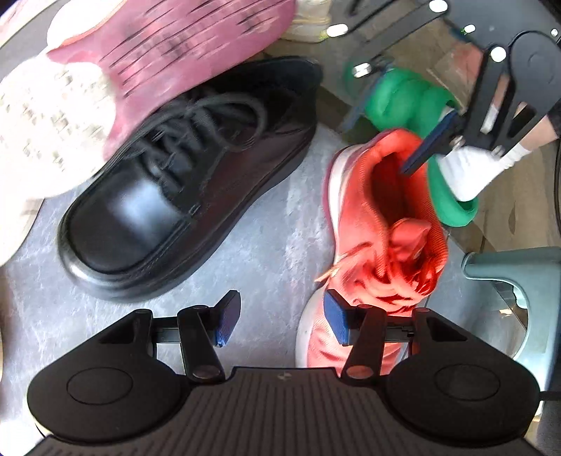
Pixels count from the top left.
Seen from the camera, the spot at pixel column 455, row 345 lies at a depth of 6.4 cm.
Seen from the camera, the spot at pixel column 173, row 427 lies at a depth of 3.9 cm.
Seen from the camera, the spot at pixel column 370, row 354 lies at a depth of 6.9 cm.
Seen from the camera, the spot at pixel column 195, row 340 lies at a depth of 7.7 cm.
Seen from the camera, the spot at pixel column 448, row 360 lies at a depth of 5.8 cm.
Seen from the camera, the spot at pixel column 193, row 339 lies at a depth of 7.7 cm.
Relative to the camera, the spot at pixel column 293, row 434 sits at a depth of 4.2 cm.
